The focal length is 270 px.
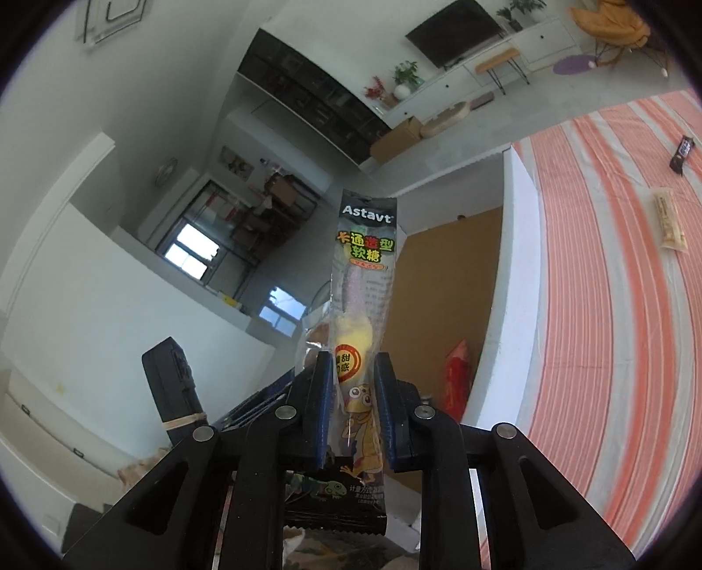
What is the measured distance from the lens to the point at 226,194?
190.92 inches

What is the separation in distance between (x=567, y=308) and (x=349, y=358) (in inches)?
10.24

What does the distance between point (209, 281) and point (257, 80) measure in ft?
11.559

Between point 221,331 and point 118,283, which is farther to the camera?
point 221,331

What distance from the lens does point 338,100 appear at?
270.1cm

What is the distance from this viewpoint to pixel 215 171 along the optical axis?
15.022ft

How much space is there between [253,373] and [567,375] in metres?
2.183

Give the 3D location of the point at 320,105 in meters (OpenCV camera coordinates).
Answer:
(-0.334, -2.331, 2.832)

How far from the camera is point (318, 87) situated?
2.611 meters

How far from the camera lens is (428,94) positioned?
2169 mm

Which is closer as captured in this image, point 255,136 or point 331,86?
point 331,86

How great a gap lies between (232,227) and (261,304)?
7.297 feet

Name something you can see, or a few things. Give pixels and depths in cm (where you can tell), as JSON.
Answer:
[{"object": "striped tablecloth", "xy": [606, 307]}, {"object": "long candy packet", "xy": [360, 298], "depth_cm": 12.0}]

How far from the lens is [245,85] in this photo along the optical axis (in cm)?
309.5

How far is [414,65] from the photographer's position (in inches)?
80.19

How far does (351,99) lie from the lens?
8.653ft

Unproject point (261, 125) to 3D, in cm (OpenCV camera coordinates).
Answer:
(-142.9, -274.5, 375.4)
